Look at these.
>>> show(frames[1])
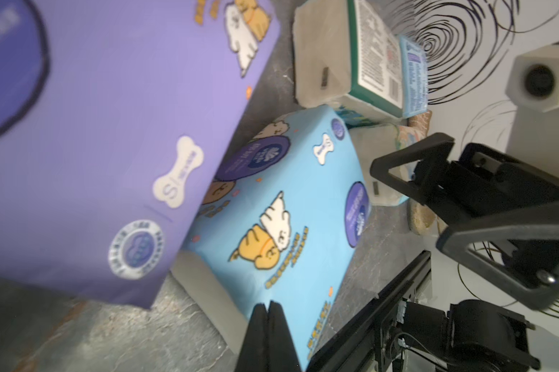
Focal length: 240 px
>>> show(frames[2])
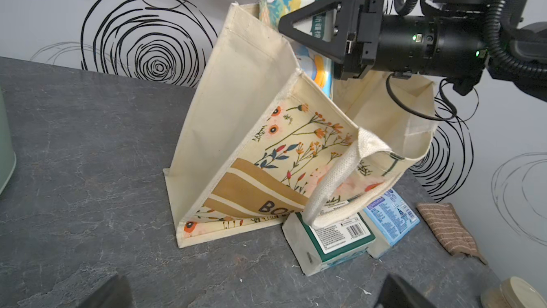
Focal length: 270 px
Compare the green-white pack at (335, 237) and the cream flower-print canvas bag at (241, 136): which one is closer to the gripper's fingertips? cream flower-print canvas bag
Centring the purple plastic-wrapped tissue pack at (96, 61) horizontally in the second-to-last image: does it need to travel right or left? right
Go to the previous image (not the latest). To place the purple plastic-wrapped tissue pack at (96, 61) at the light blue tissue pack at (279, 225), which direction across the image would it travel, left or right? right
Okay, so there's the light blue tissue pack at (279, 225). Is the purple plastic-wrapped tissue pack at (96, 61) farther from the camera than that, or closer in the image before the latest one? closer
